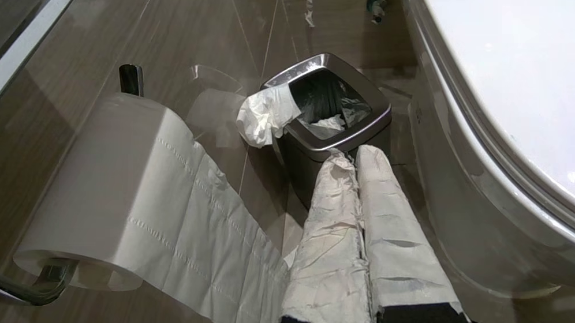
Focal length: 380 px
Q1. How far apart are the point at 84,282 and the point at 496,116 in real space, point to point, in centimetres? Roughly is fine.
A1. about 38cm

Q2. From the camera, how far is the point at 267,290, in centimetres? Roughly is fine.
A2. about 38cm

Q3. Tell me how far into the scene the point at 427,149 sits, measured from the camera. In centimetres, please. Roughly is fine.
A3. about 83cm

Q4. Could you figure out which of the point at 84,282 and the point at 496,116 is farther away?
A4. the point at 496,116

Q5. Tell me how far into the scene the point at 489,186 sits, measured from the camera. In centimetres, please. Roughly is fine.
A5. about 39cm

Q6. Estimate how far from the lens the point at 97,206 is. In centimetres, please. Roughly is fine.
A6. about 19cm

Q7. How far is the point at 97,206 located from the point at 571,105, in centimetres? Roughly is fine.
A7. about 43cm

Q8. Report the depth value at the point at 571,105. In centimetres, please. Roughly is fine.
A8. about 36cm

